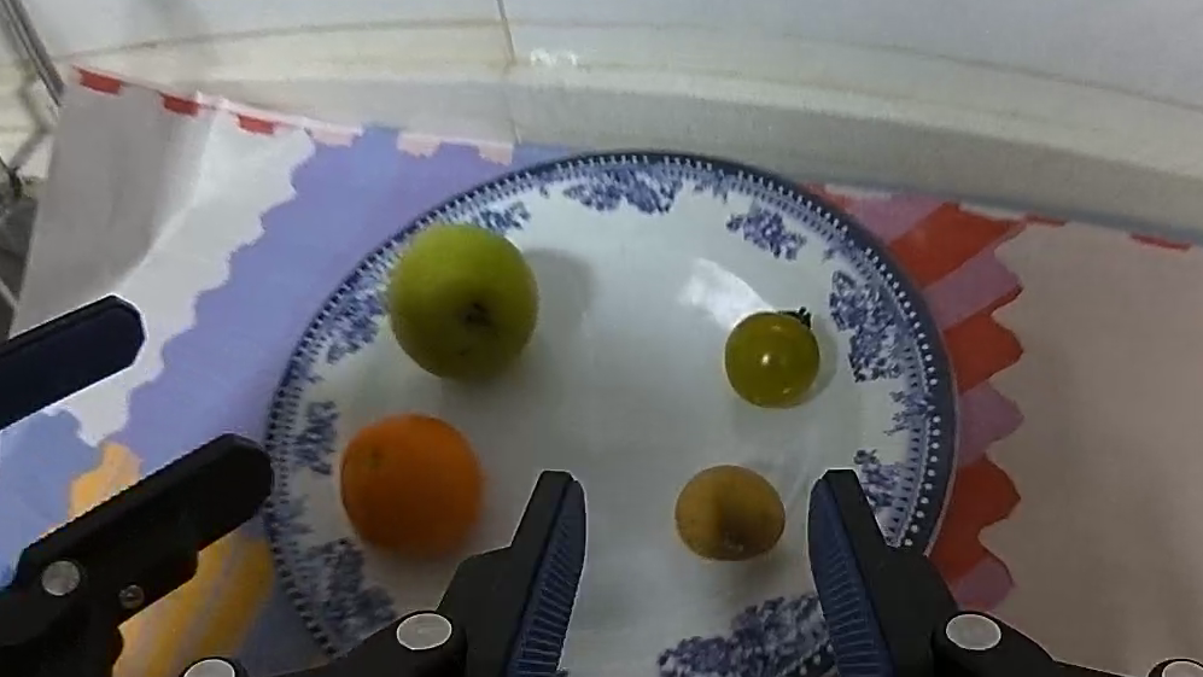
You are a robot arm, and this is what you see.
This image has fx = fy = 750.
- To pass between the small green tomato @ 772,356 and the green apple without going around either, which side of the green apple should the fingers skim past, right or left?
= right
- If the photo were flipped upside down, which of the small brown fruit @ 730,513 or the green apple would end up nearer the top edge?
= the small brown fruit
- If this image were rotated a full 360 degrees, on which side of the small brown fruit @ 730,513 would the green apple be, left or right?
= left
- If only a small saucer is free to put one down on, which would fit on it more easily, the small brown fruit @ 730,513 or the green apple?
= the small brown fruit
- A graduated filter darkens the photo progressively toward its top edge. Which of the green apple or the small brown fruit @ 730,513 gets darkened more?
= the green apple
